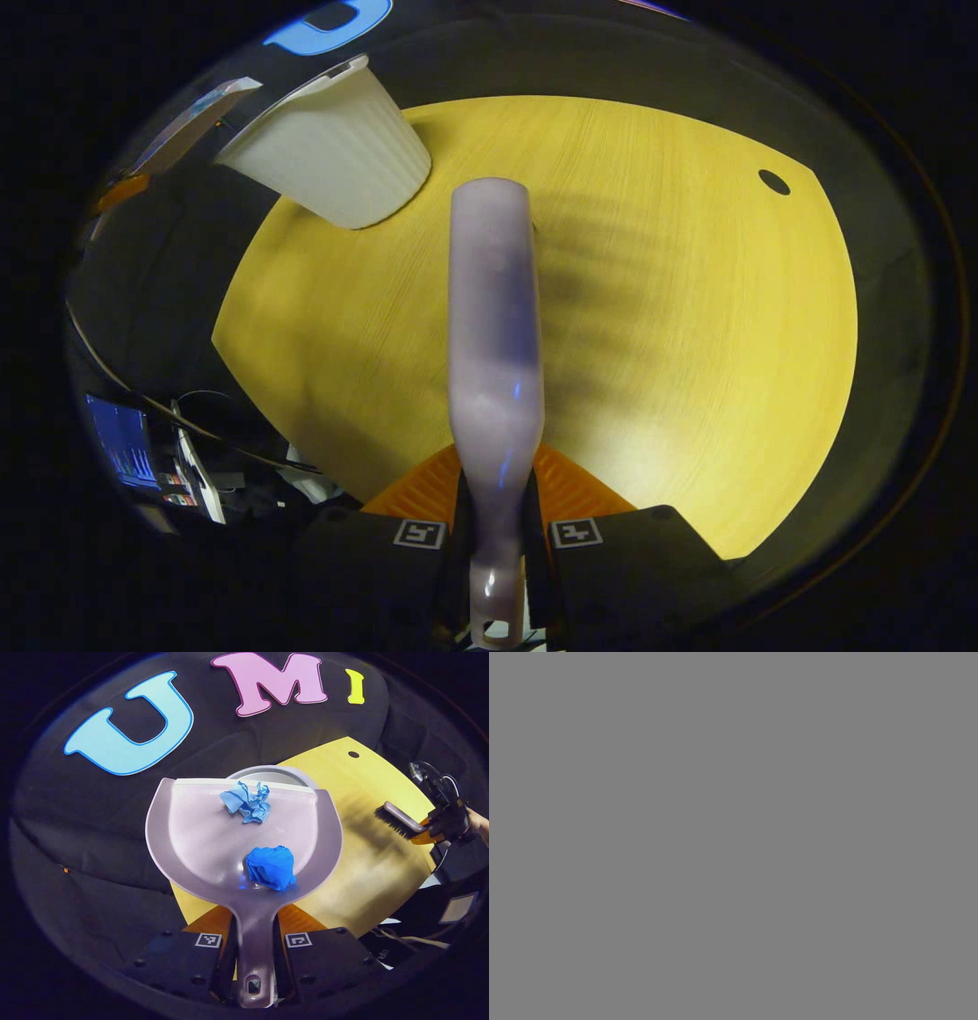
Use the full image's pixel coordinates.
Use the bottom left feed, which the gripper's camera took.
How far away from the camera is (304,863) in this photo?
0.16 m

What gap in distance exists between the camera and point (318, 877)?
5.30 inches

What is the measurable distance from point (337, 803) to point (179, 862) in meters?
0.34

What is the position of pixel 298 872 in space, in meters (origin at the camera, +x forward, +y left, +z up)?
(0.157, -0.056, -0.043)

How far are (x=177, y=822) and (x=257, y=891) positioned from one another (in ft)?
0.38

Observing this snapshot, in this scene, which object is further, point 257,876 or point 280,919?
point 257,876

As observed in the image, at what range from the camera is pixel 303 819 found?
0.18 m

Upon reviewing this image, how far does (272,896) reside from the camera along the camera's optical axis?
129 millimetres

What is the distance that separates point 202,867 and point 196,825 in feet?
0.17

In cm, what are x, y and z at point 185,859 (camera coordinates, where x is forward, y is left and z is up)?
(15.7, 6.1, -2.6)

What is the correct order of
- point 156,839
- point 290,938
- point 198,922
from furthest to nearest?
point 156,839 > point 198,922 > point 290,938

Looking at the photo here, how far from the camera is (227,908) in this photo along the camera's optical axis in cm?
11.1

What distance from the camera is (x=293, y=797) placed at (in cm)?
18.6

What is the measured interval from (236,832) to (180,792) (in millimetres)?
88

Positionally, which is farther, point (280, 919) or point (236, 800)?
point (236, 800)

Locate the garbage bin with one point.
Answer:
(278, 773)

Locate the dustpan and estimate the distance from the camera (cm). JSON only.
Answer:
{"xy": [211, 830], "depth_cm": 17.0}

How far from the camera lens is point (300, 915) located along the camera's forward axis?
0.10 meters

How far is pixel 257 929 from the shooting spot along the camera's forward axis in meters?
0.10
